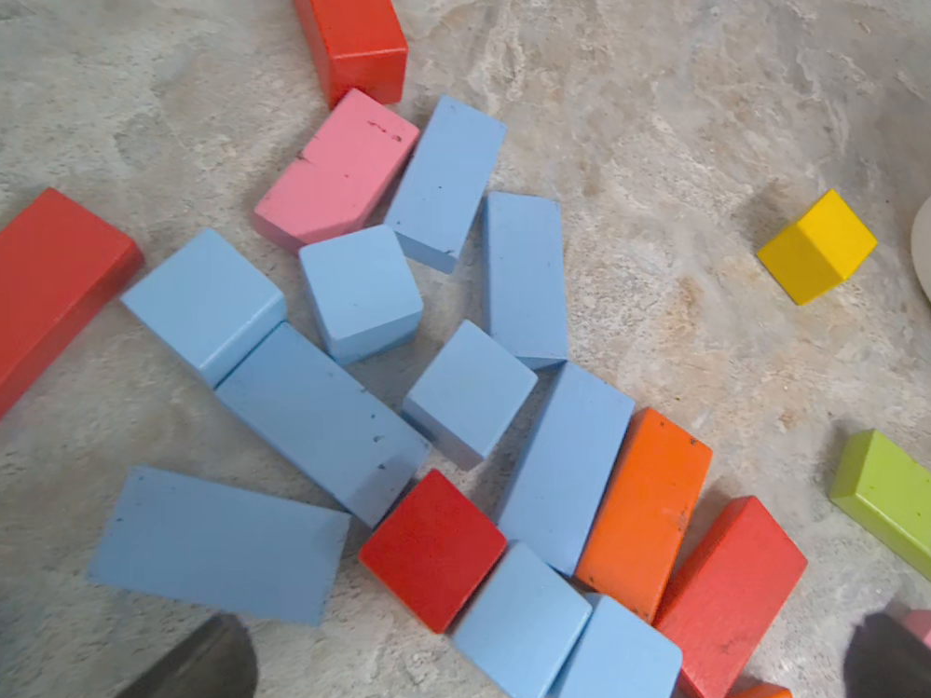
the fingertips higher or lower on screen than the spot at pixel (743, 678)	Higher.
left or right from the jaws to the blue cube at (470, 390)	Left.
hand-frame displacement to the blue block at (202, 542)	9.2 cm left, then 4.3 cm down, then 5.5 cm forward.
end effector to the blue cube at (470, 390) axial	8.8 cm.
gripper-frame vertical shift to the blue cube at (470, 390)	2.2 cm down.
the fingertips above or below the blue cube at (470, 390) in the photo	Below.
